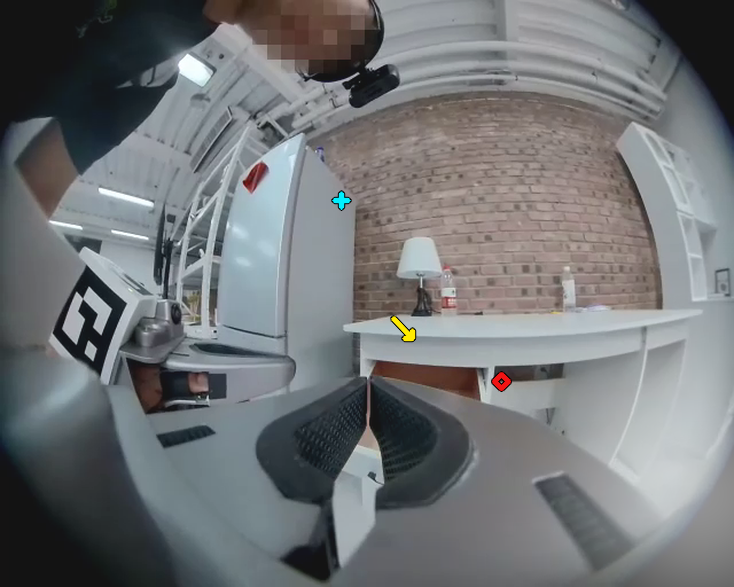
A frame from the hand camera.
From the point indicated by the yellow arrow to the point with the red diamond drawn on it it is 73.5 cm.
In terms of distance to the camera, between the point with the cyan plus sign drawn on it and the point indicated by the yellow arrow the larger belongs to the point with the cyan plus sign drawn on it.
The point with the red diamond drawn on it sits 69.5 cm from the camera.
